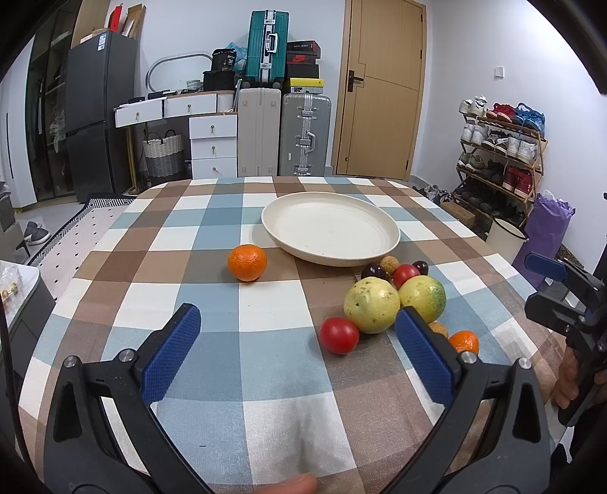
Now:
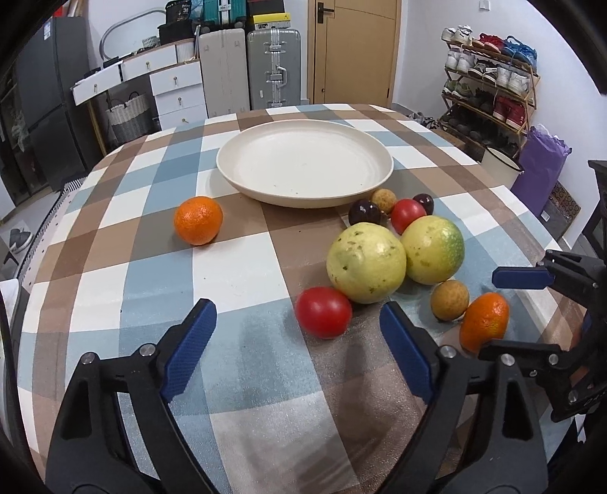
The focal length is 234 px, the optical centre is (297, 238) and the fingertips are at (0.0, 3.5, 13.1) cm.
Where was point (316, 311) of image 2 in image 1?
[334, 333]
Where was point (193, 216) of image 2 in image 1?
[247, 258]
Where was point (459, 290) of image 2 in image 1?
[440, 328]
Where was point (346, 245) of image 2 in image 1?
[359, 289]
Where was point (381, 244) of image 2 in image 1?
[382, 290]
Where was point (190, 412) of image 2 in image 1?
[228, 399]
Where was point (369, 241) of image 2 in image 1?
[375, 288]
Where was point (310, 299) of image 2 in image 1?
[330, 325]
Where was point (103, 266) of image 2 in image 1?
[154, 281]
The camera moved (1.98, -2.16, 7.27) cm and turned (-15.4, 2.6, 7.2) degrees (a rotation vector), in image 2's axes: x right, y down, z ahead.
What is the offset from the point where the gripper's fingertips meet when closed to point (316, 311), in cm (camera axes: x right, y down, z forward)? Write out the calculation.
Match in image 1: (334, 333)
Lens distortion: too large to triangulate
Estimated depth ≈ 14.1 cm
Right of the camera ≈ 1.2 cm
Down from the camera ≈ 4.6 cm
From the fingertips = (right, down, depth) − fingertips = (1.2, 4.6, 14.1) − (0.0, 3.5, 13.1) = (1.2, 1.1, 1.0) cm
Between the fingers? maybe
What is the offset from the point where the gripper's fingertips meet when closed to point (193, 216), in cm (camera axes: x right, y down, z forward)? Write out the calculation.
Match in image 1: (247, 258)
Lens distortion: too large to triangulate
Estimated depth ≈ 19.5 cm
Right of the camera ≈ -9.3 cm
Down from the camera ≈ -2.0 cm
From the fingertips = (right, down, depth) − fingertips = (-9.3, -2.0, 19.5) − (0.0, 3.5, 13.1) = (-9.3, -5.5, 6.4) cm
Between the fingers? no
